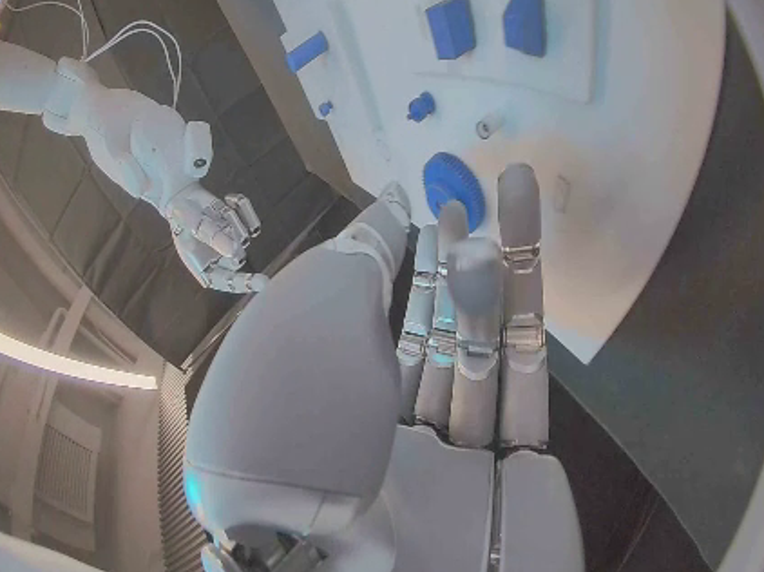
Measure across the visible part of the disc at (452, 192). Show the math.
Real size: about 5.4 cm
Opposite edges: (424, 165), (481, 221)
Size in the image = sqrt((481 - 424)^2 + (221 - 165)^2) = 80 px
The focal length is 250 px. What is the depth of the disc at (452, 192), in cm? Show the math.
Distance from the camera = focal length * real size / size in the image = 250 * 5.4 / 80 = 16.9 cm
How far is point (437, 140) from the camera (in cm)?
17.1
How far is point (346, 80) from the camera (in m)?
0.212
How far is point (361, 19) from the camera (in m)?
0.149
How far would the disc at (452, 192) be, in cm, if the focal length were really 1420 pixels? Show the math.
Distance from the camera = focal length * real size / size in the image = 1420 * 5.4 / 80 = 95.9 cm
